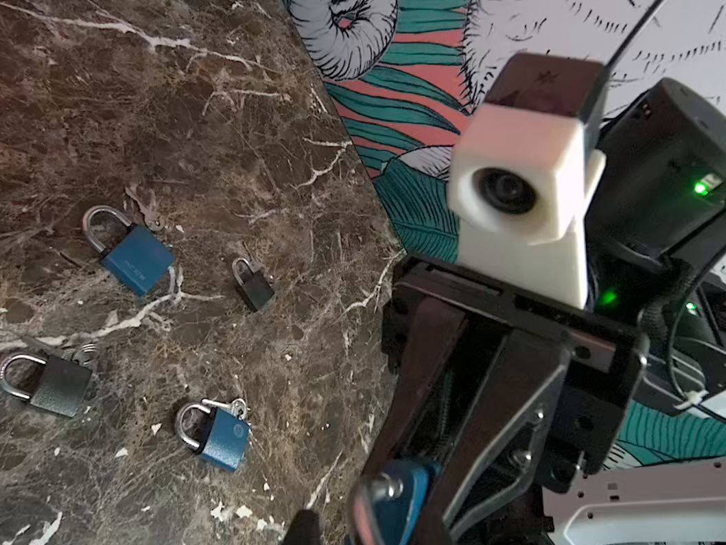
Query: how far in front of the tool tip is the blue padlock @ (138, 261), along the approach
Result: around 268 millimetres
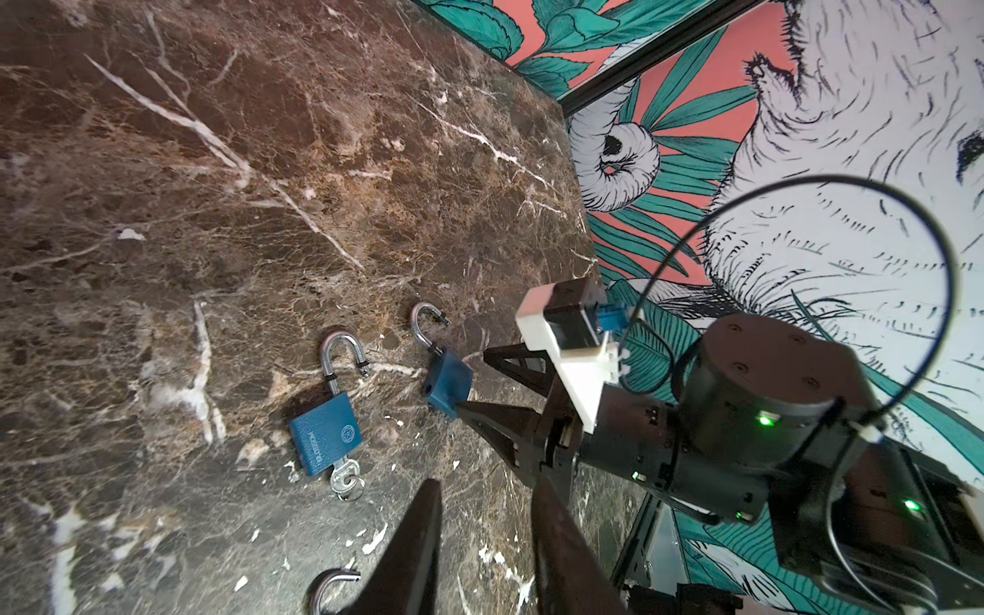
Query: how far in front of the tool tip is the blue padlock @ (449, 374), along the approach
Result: around 177 millimetres
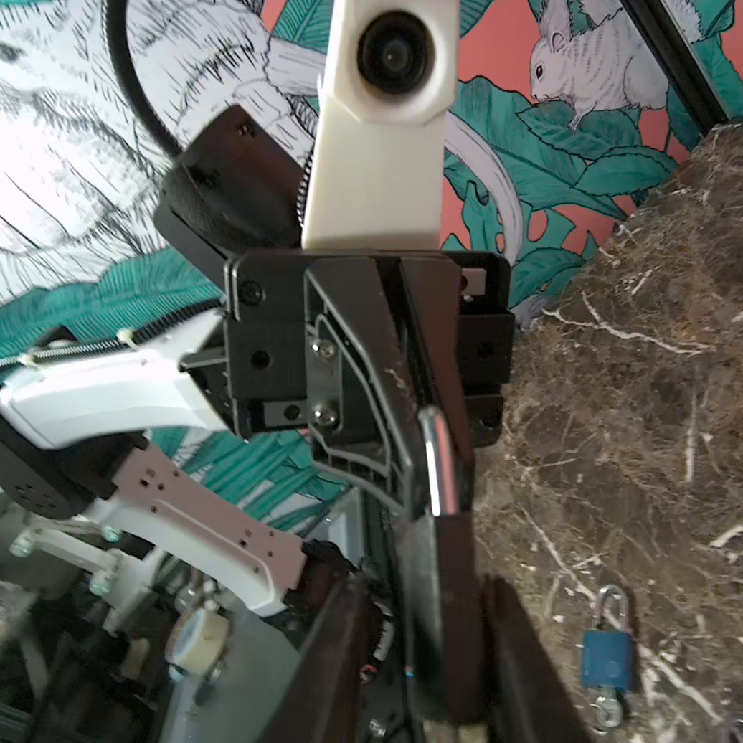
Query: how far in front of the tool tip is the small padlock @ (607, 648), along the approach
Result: around 160 millimetres
